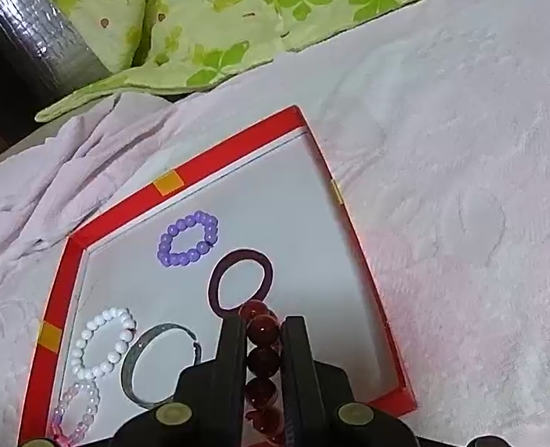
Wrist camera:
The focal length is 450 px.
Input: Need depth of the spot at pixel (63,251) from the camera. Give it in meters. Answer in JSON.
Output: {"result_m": 0.403}
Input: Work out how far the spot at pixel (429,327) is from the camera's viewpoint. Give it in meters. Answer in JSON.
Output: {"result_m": 0.216}
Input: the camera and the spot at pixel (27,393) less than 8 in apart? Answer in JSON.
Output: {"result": false}
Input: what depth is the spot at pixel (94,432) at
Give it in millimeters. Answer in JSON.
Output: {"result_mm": 262}
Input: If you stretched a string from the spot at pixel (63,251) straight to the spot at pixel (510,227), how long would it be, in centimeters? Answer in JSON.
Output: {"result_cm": 38.5}
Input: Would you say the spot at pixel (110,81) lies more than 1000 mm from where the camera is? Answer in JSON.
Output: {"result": false}
